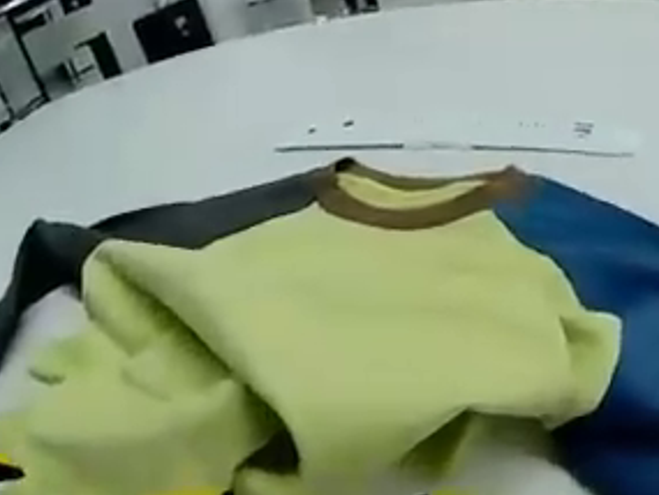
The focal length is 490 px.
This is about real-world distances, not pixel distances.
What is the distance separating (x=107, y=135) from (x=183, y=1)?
2.058m

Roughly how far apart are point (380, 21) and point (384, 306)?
0.776 meters

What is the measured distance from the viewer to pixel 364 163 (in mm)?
360

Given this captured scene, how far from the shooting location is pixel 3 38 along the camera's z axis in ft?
16.249

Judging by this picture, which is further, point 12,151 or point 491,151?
point 12,151

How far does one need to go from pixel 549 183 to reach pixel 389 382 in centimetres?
19.4

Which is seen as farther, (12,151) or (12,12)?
(12,12)

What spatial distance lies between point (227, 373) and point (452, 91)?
0.365m

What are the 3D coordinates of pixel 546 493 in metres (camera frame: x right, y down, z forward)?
(0.071, 0.079, 0.132)

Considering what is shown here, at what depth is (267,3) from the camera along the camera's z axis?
2711 millimetres

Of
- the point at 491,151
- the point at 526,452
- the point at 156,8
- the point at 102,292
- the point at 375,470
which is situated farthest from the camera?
the point at 156,8

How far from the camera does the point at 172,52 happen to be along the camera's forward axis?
2474 mm

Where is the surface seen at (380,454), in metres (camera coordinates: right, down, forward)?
(0.014, 0.054, 0.119)

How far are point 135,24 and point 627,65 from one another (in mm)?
2703

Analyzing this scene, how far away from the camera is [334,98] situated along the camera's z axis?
19.90 inches

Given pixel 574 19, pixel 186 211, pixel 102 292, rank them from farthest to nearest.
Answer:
pixel 574 19 → pixel 186 211 → pixel 102 292

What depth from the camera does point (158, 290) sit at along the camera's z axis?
0.702ft

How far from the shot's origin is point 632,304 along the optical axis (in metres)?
0.179

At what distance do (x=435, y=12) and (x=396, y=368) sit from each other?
794mm

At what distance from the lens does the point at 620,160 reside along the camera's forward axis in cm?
27.4

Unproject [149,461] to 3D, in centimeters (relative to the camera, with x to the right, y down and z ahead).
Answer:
(-6.3, 7.5, 15.1)

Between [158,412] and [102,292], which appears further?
[102,292]

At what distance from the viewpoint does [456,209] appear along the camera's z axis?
266 mm
